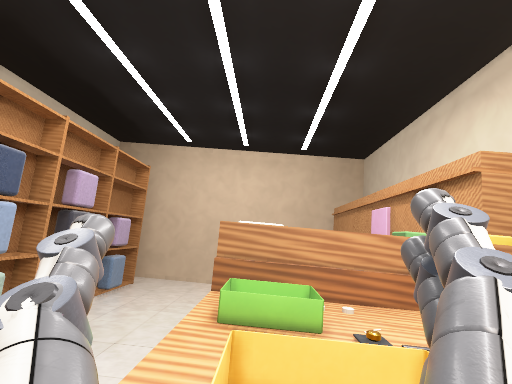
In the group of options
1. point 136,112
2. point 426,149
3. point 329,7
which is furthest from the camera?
point 136,112

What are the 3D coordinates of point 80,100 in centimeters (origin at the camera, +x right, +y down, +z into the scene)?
(-298.6, -155.7, 472.5)

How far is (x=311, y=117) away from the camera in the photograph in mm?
4597

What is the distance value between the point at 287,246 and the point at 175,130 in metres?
4.892

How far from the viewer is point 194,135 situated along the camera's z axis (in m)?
5.983

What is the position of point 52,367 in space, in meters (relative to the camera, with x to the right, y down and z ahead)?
(-0.040, 0.035, 0.055)

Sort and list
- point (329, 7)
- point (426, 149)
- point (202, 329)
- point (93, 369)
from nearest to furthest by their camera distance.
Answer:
point (93, 369), point (202, 329), point (329, 7), point (426, 149)

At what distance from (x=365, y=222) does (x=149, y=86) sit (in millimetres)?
3728

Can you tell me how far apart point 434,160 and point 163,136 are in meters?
5.191

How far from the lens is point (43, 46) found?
331.1 cm

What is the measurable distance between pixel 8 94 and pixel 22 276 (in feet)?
6.562

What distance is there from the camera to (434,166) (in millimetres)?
3745

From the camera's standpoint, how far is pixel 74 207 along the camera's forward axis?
3732 millimetres

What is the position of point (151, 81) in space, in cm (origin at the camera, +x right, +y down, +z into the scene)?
(-146.6, -155.1, 389.7)

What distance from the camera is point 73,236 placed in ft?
0.343

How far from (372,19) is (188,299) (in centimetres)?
462.3

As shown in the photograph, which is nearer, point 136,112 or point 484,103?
point 484,103

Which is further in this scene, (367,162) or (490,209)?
(367,162)

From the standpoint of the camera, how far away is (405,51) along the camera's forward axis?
285.9 centimetres

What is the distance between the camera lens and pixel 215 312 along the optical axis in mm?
1073

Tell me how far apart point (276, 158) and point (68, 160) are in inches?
169.18

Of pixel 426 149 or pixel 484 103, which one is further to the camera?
pixel 426 149

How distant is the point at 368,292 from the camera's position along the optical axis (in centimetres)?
142.3
